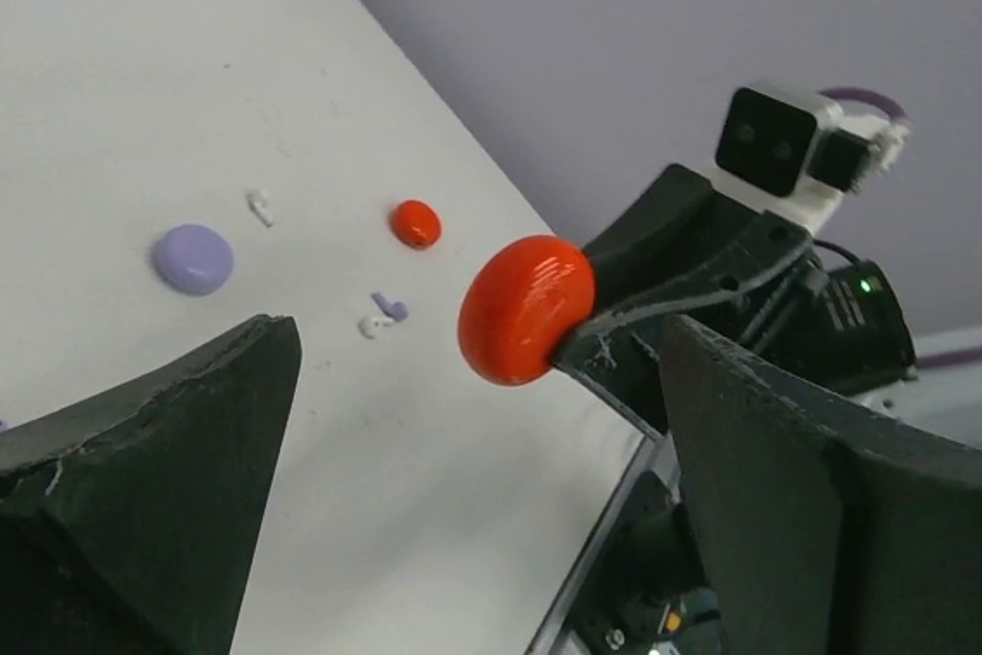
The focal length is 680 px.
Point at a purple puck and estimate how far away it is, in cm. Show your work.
Pixel: (194, 261)
Edge pixels: (167, 233), (220, 285)
Span in pixels = √((220 − 167)² + (285 − 233)²) = 74 px
Actual span ≈ 4.8 cm
Depth = focal length × actual span ÷ span in pixels = 680 × 4.8 ÷ 74 = 44.1 cm
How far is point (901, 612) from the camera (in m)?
0.065
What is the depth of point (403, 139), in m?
0.724
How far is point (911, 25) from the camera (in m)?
0.620
